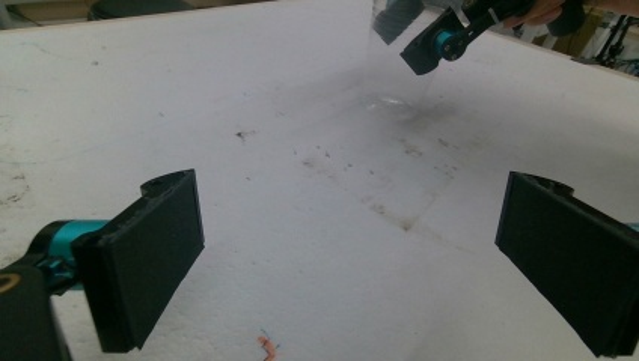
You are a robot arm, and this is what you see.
Query: What's the depth to the point at (134, 100)? Use centimeters.
Result: 22.9
Query: quick check: the point at (415, 121) or the small orange scrap near (267, 345) closer to cam?
Result: small orange scrap near (267, 345)
Query: Quick one: depth of the point at (540, 167)? Use centimeters.
Result: 23.7
Query: Could you work out the distance between the point at (415, 121) and the small orange scrap near (267, 345)? Use centimeters.
Result: 20.4
Query: Now find how far the point at (229, 325) is from the point at (134, 100). Use centimeters.
Result: 18.3
